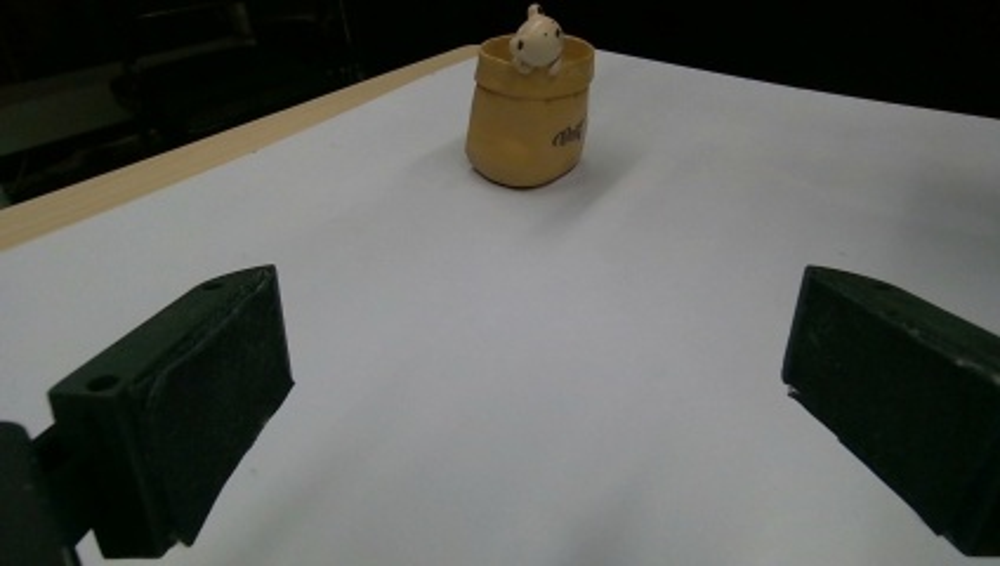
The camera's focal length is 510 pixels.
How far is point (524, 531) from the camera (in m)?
0.168
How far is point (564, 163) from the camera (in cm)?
33.8
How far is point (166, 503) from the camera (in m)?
0.061
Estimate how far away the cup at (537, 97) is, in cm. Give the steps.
Real size ≈ 7.1 cm
Edges: (475, 89), (587, 104)
Size in pixels = √((587 - 475)² + (104 - 89)²) = 113 px
Distance = focal length · real size / size in pixels = 510 · 7.1 / 113 = 32.0 cm
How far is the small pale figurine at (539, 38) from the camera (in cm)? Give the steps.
Real size ≈ 2.7 cm
Edges: (512, 38), (562, 38)
Size in pixels = 562 - 512 = 50 px
Distance = focal length · real size / size in pixels = 510 · 2.7 / 50 = 27.5 cm
